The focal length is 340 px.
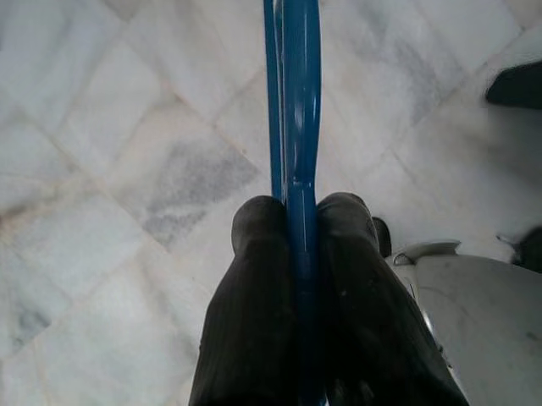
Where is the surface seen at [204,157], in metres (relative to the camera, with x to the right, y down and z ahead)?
(-0.127, -0.088, 0.640)

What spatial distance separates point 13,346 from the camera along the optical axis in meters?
0.706

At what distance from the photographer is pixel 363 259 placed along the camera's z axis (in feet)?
0.219

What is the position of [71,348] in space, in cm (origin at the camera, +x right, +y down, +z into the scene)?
(-41.2, 29.8, 69.1)

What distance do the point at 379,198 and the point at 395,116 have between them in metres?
0.148

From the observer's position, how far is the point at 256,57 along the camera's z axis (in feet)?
2.034

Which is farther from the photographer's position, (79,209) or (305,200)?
(79,209)

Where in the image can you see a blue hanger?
(291, 101)

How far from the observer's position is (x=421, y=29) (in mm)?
585

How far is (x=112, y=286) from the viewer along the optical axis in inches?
26.51

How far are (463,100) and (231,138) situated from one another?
0.414m

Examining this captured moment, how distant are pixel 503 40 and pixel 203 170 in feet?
1.864

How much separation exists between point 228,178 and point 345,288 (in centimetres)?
58.8

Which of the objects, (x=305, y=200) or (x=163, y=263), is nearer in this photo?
(x=305, y=200)

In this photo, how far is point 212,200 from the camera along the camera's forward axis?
648 millimetres

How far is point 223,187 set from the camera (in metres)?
0.643

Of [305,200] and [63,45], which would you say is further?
[63,45]

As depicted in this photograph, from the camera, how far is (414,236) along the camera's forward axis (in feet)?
1.980
